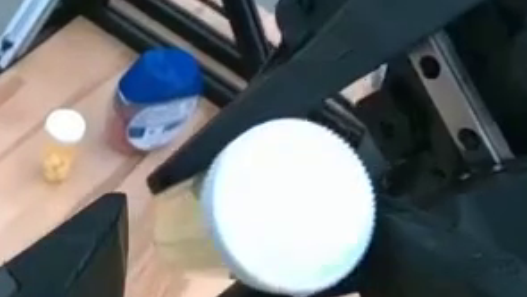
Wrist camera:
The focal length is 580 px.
(1) Before the grasp: does the white cap located at (286,204) fit within a 2 inches grip aperture?
A) Yes
B) No
Solution: A
